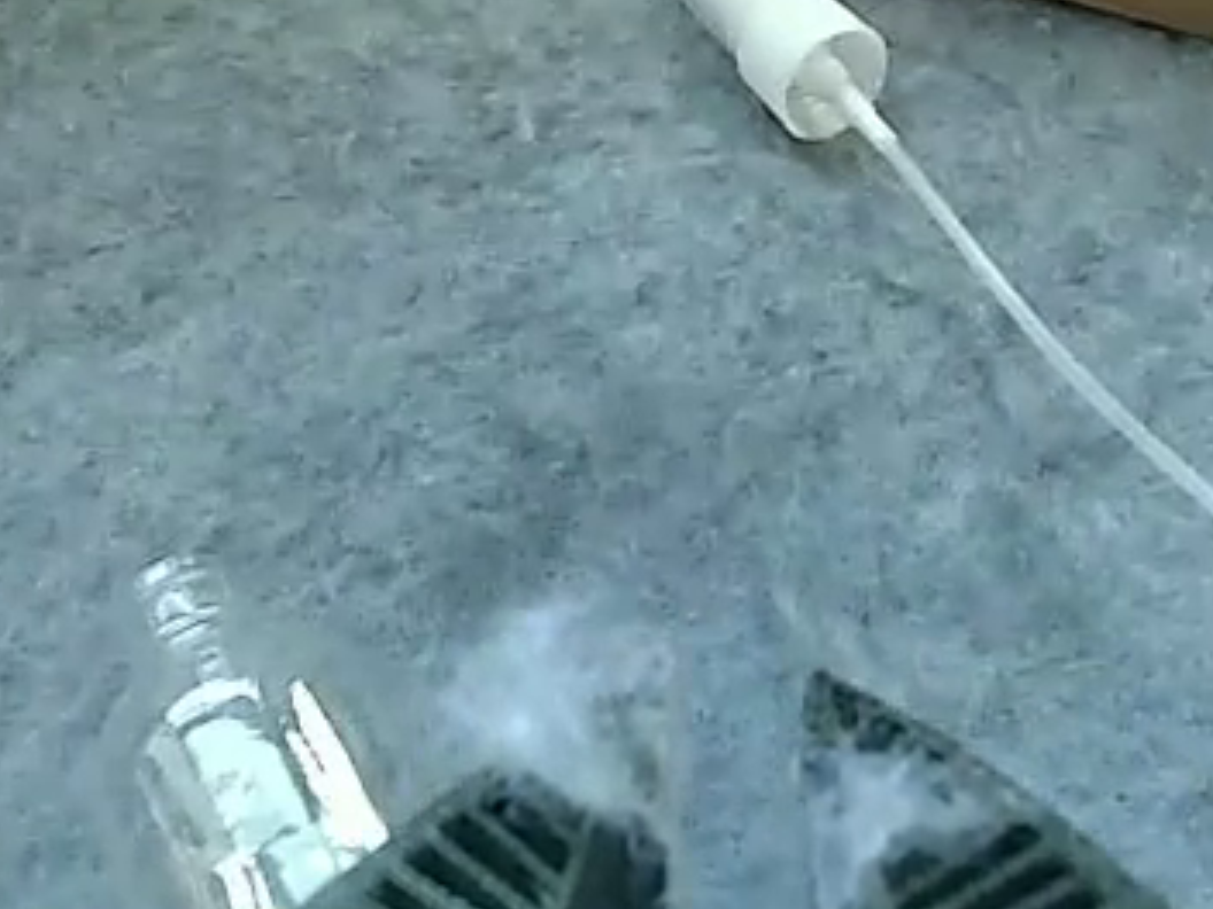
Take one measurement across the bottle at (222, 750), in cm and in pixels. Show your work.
Real size ≈ 3.1 cm
Opposite edges: (138, 780), (343, 709)
Size in pixels = sqrt((343 - 138)^2 + (780 - 709)^2) = 217 px
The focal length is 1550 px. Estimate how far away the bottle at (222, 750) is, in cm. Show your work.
Distance = focal length * real size / size in pixels = 1550 * 3.1 / 217 = 22.1 cm
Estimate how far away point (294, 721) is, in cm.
23.2
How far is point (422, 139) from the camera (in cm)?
29.9
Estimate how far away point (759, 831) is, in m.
0.219
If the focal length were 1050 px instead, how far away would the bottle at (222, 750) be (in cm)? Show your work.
Distance = focal length * real size / size in pixels = 1050 * 3.1 / 217 = 15.0 cm
